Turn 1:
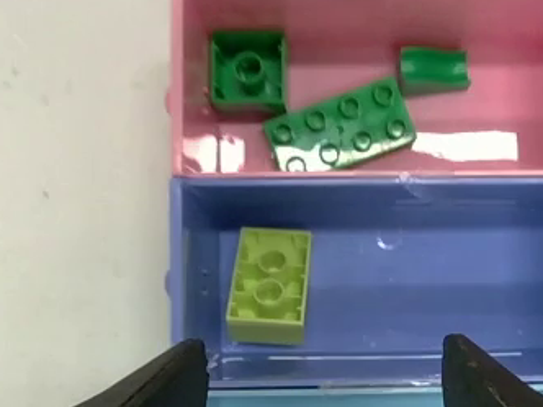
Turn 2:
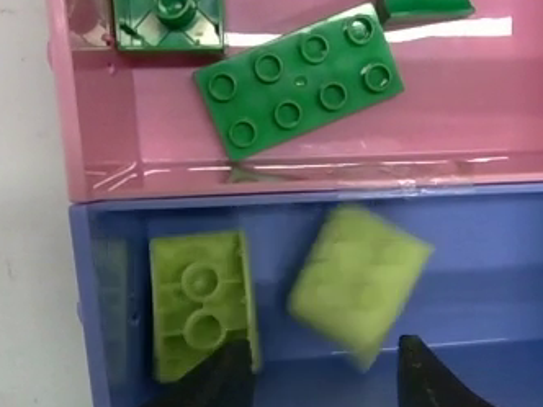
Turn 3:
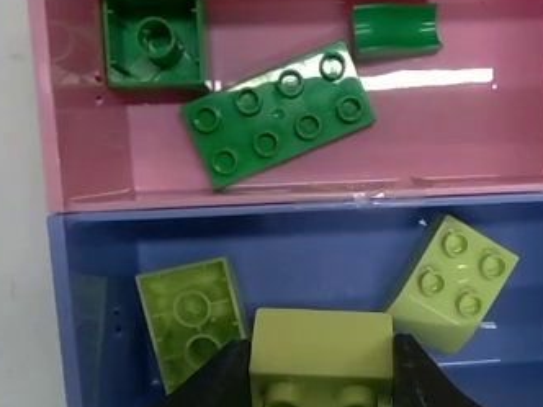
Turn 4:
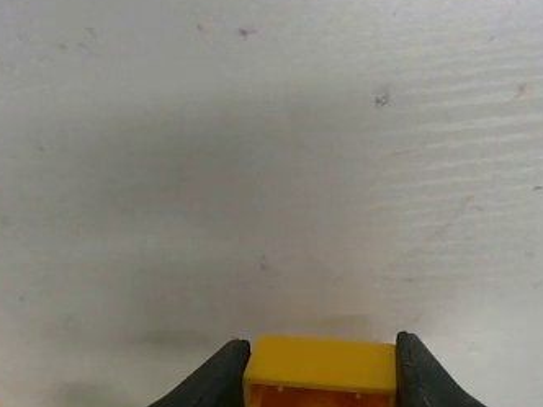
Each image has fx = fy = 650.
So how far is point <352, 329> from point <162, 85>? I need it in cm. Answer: 7.7 centimetres
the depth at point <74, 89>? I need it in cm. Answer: 15.9 centimetres
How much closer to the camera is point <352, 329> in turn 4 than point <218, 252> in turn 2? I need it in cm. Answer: 4.7 centimetres
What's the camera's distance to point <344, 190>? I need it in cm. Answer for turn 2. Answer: 16.4 centimetres
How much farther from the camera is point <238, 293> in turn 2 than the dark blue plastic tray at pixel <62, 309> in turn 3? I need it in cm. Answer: 4.0 centimetres
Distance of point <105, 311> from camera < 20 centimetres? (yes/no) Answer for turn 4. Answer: Yes
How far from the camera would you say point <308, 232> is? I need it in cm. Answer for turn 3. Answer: 24.6 centimetres
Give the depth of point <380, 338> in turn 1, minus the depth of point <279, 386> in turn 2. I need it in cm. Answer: 7.3 centimetres
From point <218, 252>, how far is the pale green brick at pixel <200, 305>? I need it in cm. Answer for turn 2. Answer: 1.9 centimetres
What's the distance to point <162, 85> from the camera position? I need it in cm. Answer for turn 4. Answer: 15.7 centimetres
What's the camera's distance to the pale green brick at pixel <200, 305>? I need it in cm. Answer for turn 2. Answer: 21.6 centimetres
